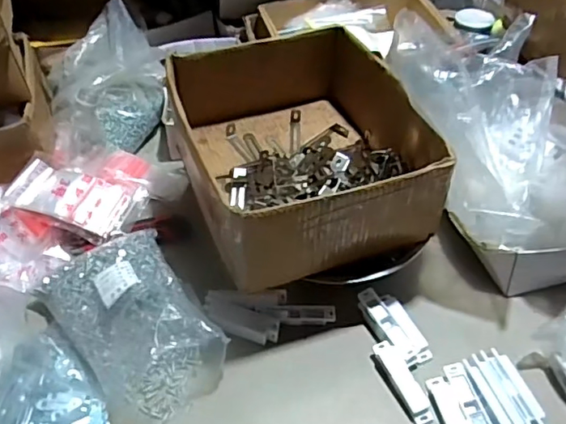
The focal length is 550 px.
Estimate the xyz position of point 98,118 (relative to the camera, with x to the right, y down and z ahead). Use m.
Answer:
(-0.274, -0.139, 0.816)

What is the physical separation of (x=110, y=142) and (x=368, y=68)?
40.0 centimetres

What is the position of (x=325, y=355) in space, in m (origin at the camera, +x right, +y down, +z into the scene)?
(0.048, 0.159, 0.611)

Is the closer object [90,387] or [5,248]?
[90,387]

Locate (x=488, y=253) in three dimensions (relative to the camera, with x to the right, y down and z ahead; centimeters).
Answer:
(24.8, 5.0, 66.4)

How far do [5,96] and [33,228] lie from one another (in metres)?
0.178

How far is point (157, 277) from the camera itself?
0.626m

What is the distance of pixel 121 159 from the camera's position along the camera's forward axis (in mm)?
807

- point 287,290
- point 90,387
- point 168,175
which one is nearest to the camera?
point 90,387

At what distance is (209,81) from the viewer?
715 mm

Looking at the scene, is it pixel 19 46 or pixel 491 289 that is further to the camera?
pixel 19 46

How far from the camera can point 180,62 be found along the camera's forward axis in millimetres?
688

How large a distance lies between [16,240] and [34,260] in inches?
1.32

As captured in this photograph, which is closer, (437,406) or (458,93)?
(437,406)

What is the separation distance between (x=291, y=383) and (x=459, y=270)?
0.857 feet

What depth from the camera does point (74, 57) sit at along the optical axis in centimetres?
84.2

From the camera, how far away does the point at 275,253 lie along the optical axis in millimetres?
552

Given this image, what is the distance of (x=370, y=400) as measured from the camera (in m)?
0.575

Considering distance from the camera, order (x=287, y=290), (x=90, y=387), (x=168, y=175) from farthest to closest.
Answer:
1. (x=168, y=175)
2. (x=287, y=290)
3. (x=90, y=387)

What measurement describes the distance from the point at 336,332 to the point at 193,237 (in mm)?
245

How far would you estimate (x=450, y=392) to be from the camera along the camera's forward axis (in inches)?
22.63

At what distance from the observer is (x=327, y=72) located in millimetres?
775

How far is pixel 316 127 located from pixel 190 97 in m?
0.180
